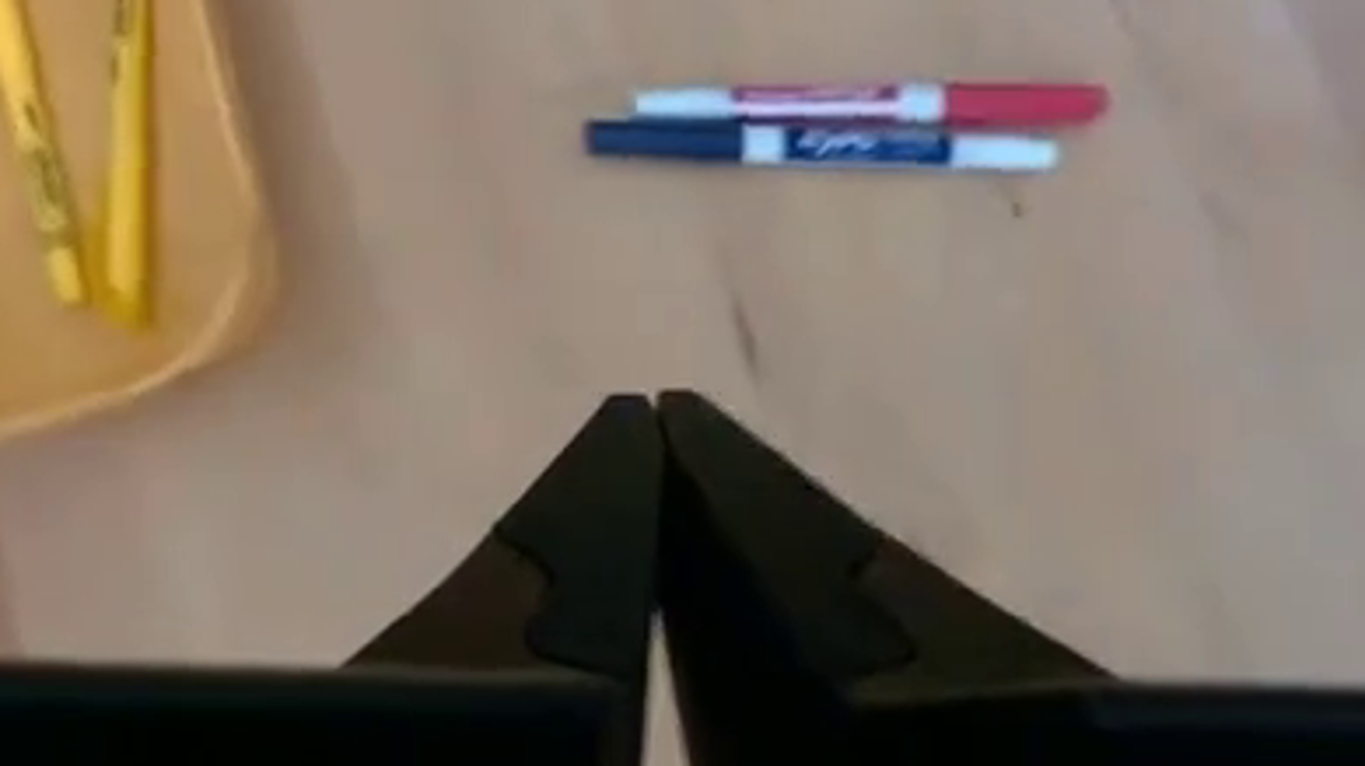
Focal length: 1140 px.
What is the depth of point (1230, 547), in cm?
31.5
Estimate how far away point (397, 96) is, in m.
0.35
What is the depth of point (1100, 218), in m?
0.33
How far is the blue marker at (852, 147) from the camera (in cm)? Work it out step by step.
True span ≈ 13.7 cm
Edges: (585, 137), (1058, 155)
Apparent span = √((1058 − 585)² + (155 − 137)²) = 473 px
Distance = focal length × true span / apparent span = 1140 × 13.7 / 473 = 33.0 cm
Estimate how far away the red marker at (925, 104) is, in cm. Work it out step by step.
True span ≈ 13.6 cm
Edges: (635, 98), (1104, 108)
Apparent span = √((1104 − 635)² + (108 − 98)²) = 469 px
Distance = focal length × true span / apparent span = 1140 × 13.6 / 469 = 33.1 cm
